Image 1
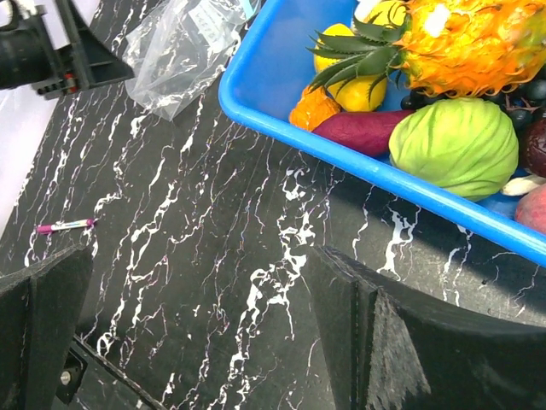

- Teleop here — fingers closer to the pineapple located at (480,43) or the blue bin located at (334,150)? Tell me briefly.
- The blue bin is closer.
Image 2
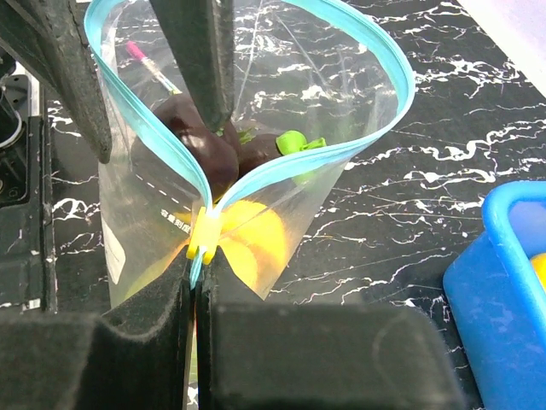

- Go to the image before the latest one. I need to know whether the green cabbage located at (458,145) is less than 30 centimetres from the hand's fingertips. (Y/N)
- Y
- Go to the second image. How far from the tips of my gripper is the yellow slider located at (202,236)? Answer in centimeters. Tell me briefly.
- Around 2.5 centimetres to the yellow slider located at (202,236).
